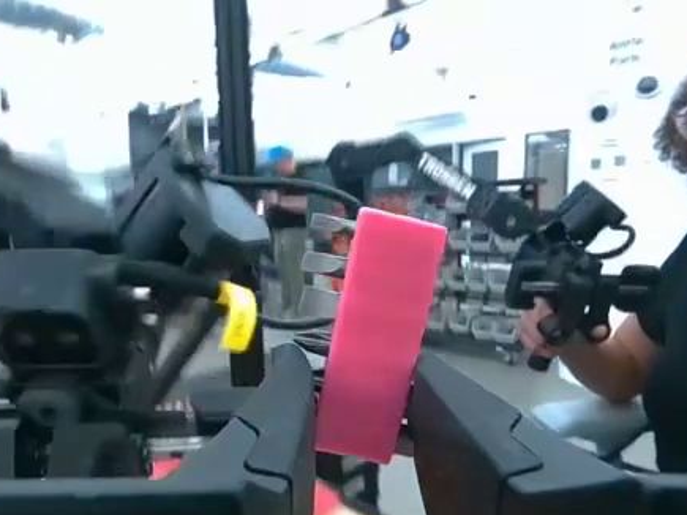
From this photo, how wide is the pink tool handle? About 17 mm.
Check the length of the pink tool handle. About 48 mm.
